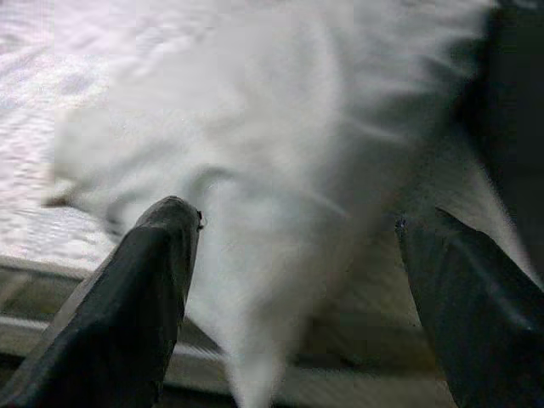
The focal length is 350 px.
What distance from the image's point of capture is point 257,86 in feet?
0.828

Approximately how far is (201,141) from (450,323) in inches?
6.89

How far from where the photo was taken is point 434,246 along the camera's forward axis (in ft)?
0.270

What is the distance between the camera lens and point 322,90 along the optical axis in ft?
0.812

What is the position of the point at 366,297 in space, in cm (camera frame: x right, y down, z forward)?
(8.2, 8.4, 30.0)

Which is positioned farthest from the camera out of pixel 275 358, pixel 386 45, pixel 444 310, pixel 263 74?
pixel 386 45

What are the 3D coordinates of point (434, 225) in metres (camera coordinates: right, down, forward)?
(0.040, 0.006, 0.085)

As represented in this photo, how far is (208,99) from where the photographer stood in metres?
0.249

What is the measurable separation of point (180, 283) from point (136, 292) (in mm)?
24

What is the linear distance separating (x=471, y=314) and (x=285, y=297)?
0.106 m

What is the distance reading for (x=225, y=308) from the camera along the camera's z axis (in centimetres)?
17.3

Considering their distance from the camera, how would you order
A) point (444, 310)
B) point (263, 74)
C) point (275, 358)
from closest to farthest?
point (444, 310)
point (275, 358)
point (263, 74)

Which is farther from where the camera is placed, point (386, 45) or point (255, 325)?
point (386, 45)

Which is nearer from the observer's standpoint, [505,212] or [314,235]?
[314,235]

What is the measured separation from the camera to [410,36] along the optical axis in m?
0.321

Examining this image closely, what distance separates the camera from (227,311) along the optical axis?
17.1cm

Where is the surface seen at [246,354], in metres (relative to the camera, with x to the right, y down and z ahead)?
(-0.013, 0.073, 0.163)

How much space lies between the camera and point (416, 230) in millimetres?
92

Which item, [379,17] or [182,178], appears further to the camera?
[379,17]

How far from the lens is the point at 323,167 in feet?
0.646

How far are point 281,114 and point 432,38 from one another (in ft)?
0.647

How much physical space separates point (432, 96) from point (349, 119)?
10.2 cm

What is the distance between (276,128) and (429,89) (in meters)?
0.150
